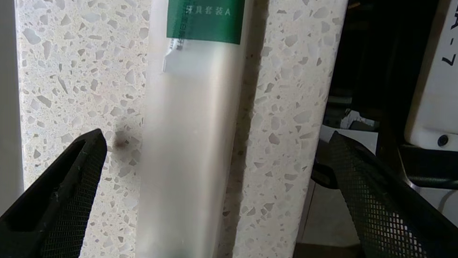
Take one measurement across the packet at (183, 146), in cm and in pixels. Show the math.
Physical size ~ 3.6 cm
Opposite edges: (142, 142), (231, 151)
Size in the image = sqrt((231 - 142)**2 + (151 - 142)**2) = 89 px
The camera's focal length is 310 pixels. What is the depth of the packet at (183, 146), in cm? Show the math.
Depth = focal length * physical size / size in the image = 310 * 3.6 / 89 = 12.5 cm
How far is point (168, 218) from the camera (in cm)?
13.2
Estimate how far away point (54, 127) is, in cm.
12.9
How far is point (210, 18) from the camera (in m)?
0.103
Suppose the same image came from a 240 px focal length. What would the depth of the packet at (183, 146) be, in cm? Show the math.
Depth = focal length * physical size / size in the image = 240 * 3.6 / 89 = 9.7 cm
